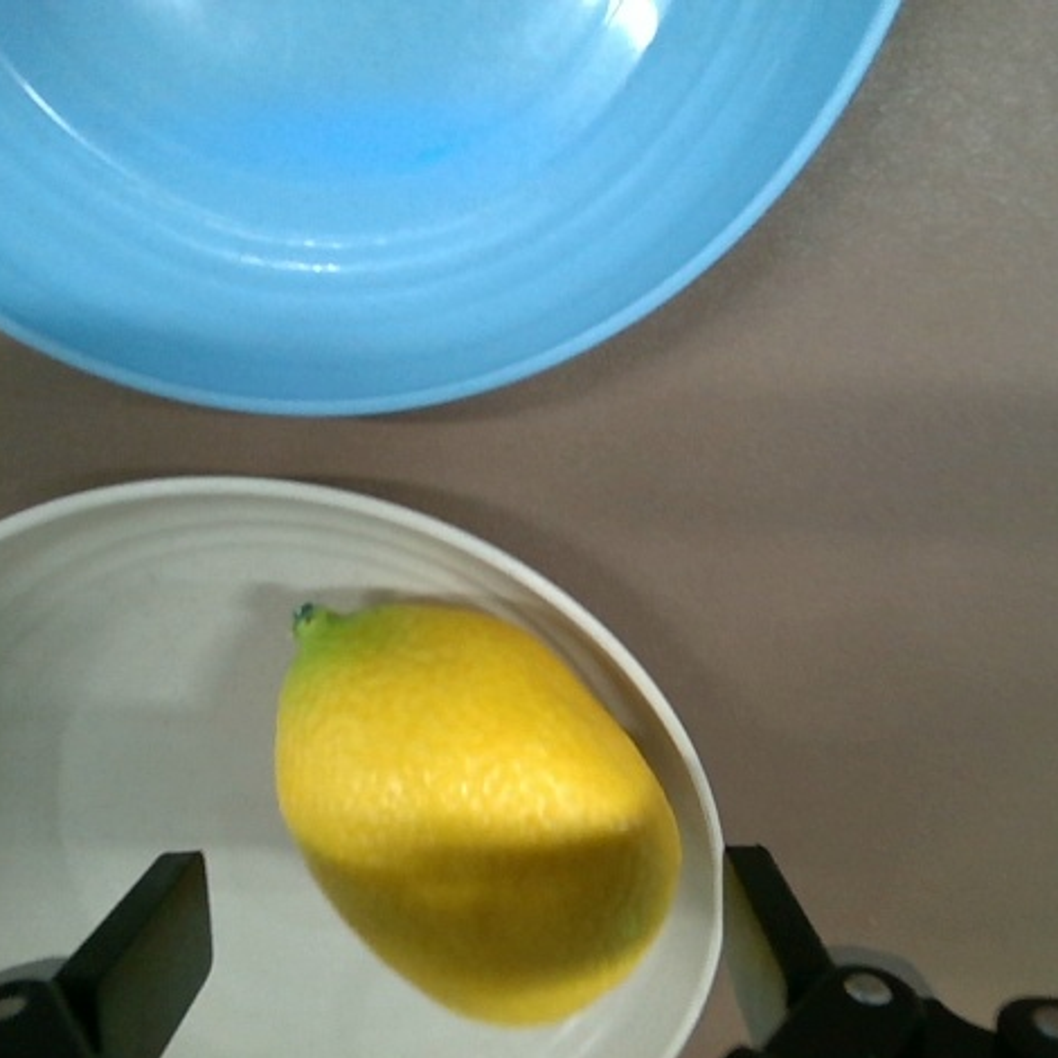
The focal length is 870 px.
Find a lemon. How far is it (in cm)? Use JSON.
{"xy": [478, 816], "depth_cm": 14.3}
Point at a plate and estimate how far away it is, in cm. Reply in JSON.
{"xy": [48, 719], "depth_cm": 19.2}
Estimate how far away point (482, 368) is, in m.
0.15
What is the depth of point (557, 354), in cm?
14.6
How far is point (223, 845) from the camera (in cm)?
20.4
